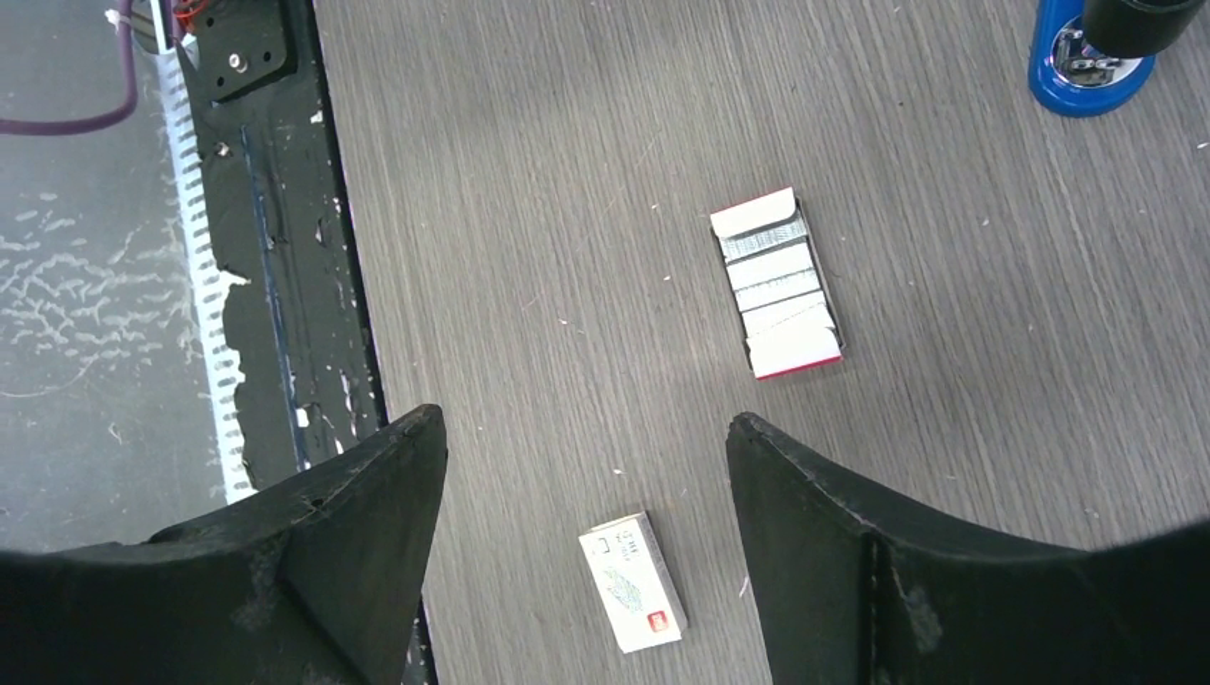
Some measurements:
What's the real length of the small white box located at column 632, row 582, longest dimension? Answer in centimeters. 5.7
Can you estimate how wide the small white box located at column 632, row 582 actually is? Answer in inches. 1.3
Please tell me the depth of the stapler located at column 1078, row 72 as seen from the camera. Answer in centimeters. 22.4
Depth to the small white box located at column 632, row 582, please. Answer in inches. 10.9
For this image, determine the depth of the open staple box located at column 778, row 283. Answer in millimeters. 261
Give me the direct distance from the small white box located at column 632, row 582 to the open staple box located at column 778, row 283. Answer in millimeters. 147
